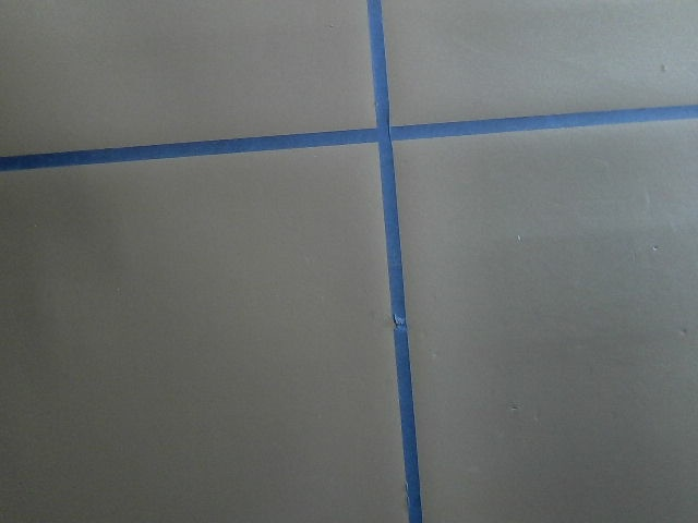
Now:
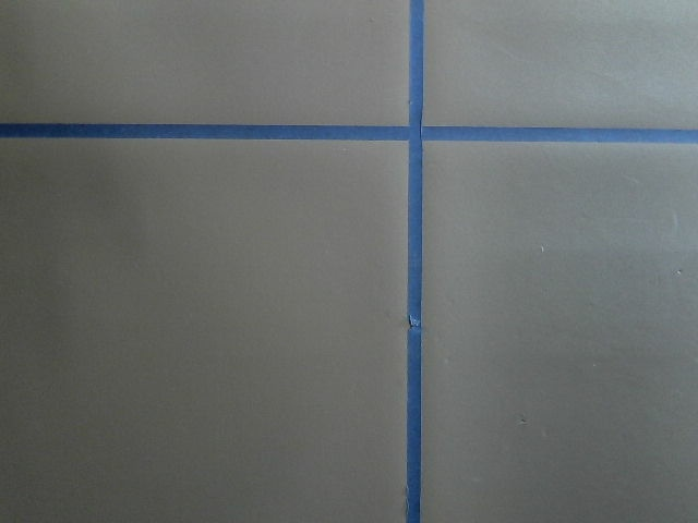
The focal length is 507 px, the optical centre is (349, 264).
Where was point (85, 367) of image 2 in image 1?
[79, 393]
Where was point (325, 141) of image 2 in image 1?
[296, 149]
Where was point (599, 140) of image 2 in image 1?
[565, 125]
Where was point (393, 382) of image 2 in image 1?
[383, 381]
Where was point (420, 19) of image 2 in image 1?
[379, 21]
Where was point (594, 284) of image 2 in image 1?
[573, 268]
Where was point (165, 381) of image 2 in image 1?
[159, 400]
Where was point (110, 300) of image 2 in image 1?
[98, 324]
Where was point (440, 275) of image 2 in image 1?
[420, 271]
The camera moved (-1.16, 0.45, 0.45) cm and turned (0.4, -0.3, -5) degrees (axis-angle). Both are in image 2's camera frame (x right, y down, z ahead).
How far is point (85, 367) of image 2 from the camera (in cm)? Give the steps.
Match in image 1: (79, 393)
Lens distortion: small
Without the rotation = (79, 393) rotated by (-0.4, 0.3, 5) degrees = (72, 373)
Parallax in x = 72 - 85 = -13 px
Pixels from centre = 72 - 349 = -277 px
Depth = (focal length × move right - pixels from centre × move ahead) / parallax = (507 × (-1.16) - (-277) × 0.45) / (-13) = (-588.12 - (-124.65)) / (-13) = -463.47 / (-13) = 35.7 cm
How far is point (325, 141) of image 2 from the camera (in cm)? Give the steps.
Match in image 1: (296, 149)
Lens distortion: small
Without the rotation = (296, 149) rotated by (-0.4, 0.3, 5) degrees = (309, 149)
Parallax in x = 309 - 325 = -16 px
Pixels from centre = 309 - 349 = -40 px
Depth = (focal length × move right - pixels from centre × move ahead) / parallax = (507 × (-1.16) - (-40) × 0.45) / (-16) = (-588.12 - (-18)) / (-16) = -570.12 / (-16) = 35.6 cm
